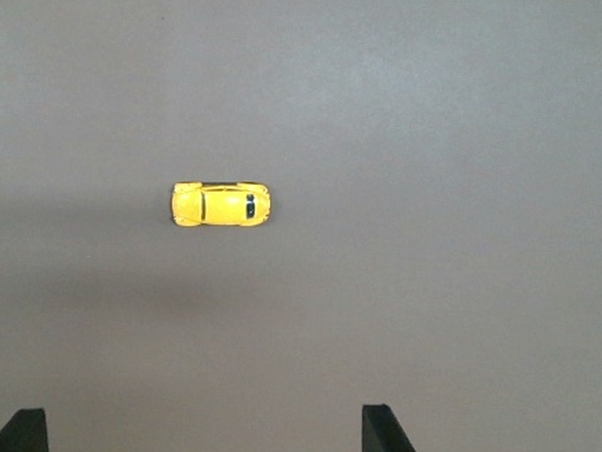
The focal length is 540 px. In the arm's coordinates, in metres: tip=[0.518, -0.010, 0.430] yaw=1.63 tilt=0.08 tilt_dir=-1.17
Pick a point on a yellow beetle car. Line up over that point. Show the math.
Yellow beetle car: at (240, 204)
Going straight down, the gripper lands at: (257, 221)
Error right in the picture ≈ -0.017 m
Error up in the picture ≈ 0.018 m
Picture right, in the arm's axes = (cos(yaw), sin(yaw)) = (cos(1.63), sin(1.63)) = (-0.059, 0.998)
Picture up, in the arm's axes = (-sin(yaw), cos(yaw)) = (-0.998, -0.059)
Move = error right × picture right + error up × picture up = -0.017 × (-0.059, 0.998) + 0.018 × (-0.998, -0.059) = (-0.017, -0.018) m
New position = tip + move = (0.518, -0.010) + (-0.017, -0.018) = (0.501, -0.028) m
Distance to move = √((-0.017)² + (-0.018)²) = 0.025 m
Lined up before the move (within 0.02 m)? 0.025 ≥ 0.02, so no
